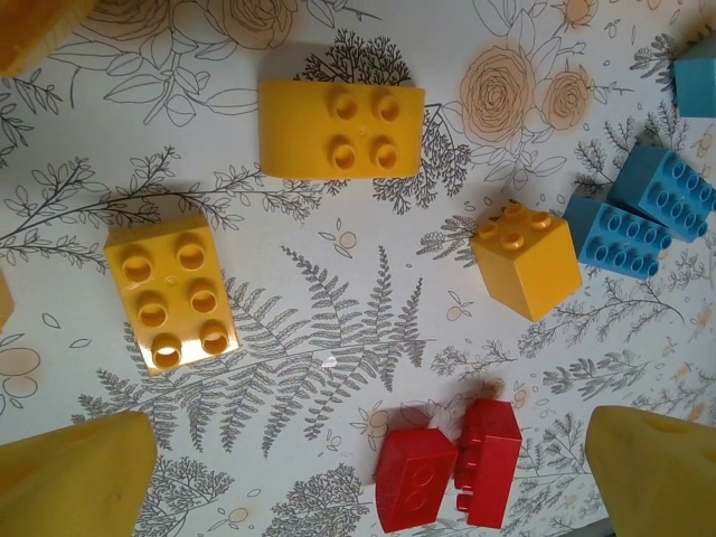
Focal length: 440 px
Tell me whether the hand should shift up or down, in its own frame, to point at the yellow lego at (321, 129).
Shift up.
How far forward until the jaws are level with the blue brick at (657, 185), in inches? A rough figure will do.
Looks like 6 inches.
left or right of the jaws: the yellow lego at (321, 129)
From what I can see, left.
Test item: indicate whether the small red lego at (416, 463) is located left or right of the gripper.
Right, I think.
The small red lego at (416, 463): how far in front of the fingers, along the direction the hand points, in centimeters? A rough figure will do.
Around 8 centimeters to go.
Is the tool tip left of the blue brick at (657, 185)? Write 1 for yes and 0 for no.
1
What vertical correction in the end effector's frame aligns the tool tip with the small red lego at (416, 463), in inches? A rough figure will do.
It's 4 inches down.
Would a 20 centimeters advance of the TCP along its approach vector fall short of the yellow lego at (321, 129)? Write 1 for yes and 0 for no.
0
